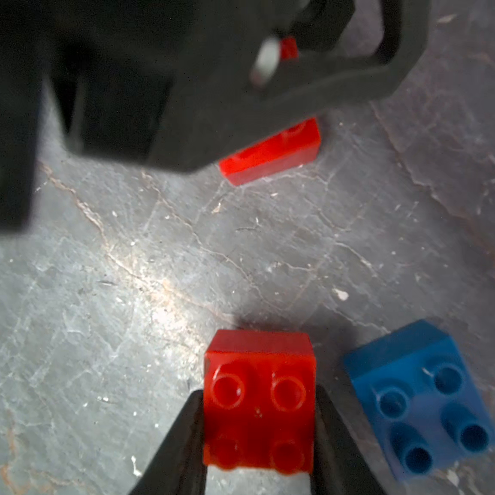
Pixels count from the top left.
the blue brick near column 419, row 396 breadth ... 3.1 cm
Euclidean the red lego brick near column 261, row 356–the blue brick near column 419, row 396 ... 4.8 cm
